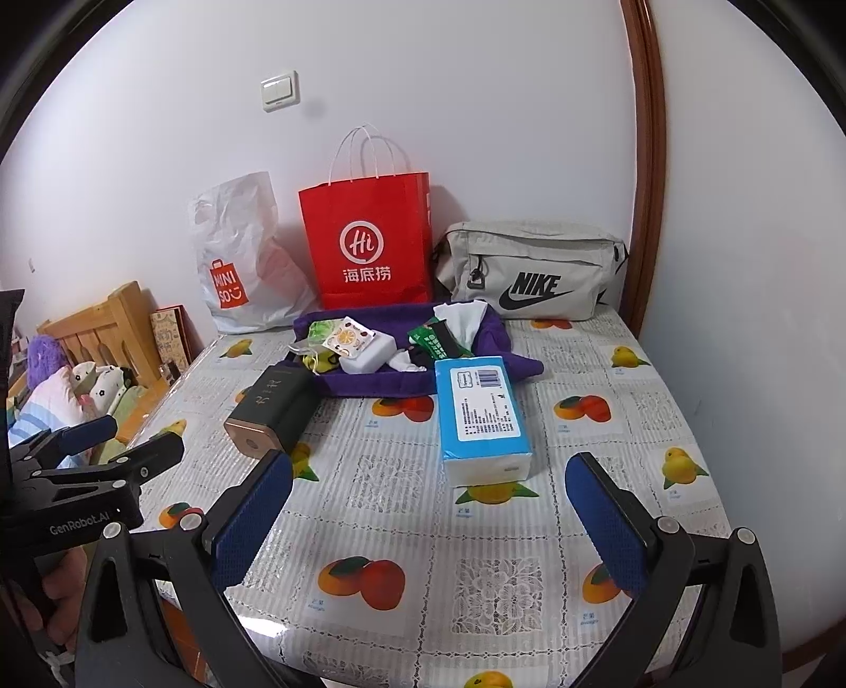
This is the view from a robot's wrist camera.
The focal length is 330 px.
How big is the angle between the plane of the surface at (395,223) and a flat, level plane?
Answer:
88 degrees.
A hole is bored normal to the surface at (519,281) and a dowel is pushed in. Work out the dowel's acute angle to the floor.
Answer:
15 degrees.
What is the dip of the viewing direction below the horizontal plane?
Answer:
33 degrees.
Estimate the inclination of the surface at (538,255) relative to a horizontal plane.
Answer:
52 degrees.
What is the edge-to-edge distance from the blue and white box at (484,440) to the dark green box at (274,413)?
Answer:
16.5 centimetres.
